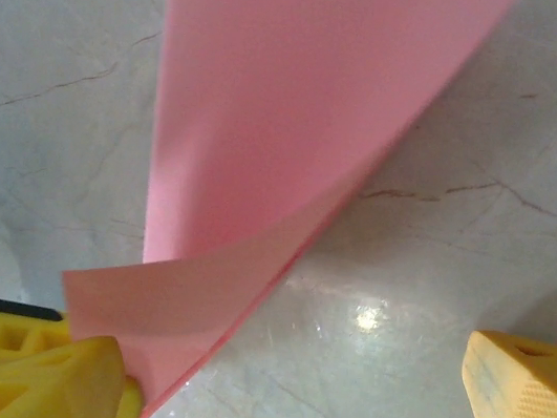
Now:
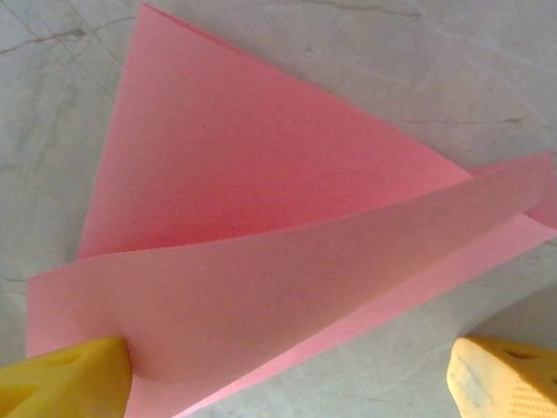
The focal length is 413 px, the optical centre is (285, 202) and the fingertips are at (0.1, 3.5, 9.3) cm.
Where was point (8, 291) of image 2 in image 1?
[113, 231]
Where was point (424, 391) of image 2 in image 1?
[440, 372]
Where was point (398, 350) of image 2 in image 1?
[417, 324]
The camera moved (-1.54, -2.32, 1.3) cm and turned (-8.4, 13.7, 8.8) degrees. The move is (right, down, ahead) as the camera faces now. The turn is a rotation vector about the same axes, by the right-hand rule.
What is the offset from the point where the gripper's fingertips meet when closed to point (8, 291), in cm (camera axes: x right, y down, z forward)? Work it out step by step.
Match in image 1: (113, 231)
Lens distortion: small
Corrected for the turn = (113, 231) rotated by (8.4, -13.7, -8.8) degrees = (-14, 208)
Shift in y = 208 − 291 = -83 px
Pixels from centre = 208 − 202 = 6 px
Depth = (focal length × move down − pixels from centre × move ahead) / shift = (413 × (-2.32) − 6 × 1.3) / (-83) = (-958.16 − 7.8) / (-83) = -965.96 / (-83) = 11.6 cm
Right of the camera = (x − centre x) × depth / focal length = (8 − 285) × 11.6 / 413 = -7.8 cm
Down from the camera = (y − centre y) × depth / focal length = (291 − 202) × 11.6 / 413 = 2.5 cm
From the fingertips = (right, down, depth) − fingertips = (-7.8, 2.5, 11.6) − (0.1, 3.5, 9.3) = (-7.9, -1.0, 2.3) cm
Would closing now pinch that exact spot? no
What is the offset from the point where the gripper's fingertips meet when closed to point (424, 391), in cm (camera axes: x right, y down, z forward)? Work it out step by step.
Match in image 1: (440, 372)
Lens distortion: small
Corrected for the turn = (440, 372) rotated by (8.4, -13.7, -8.8) degrees = (348, 281)
Shift in y = 281 − 391 = -110 px
Pixels from centre = 281 − 202 = 79 px
Depth = (focal length × move down − pixels from centre × move ahead) / shift = (413 × (-2.32) − 79 × 1.3) / (-110) = (-958.16 − 102.7) / (-110) = -1060.86 / (-110) = 9.6 cm
Right of the camera = (x − centre x) × depth / focal length = (424 − 285) × 9.6 / 413 = 3.2 cm
Down from the camera = (y − centre y) × depth / focal length = (391 − 202) × 9.6 / 413 = 4.4 cm
From the fingertips = (right, down, depth) − fingertips = (3.2, 4.4, 9.6) − (0.1, 3.5, 9.3) = (3.1, 0.9, 0.3) cm
Would closing now pinch that exact spot? maybe
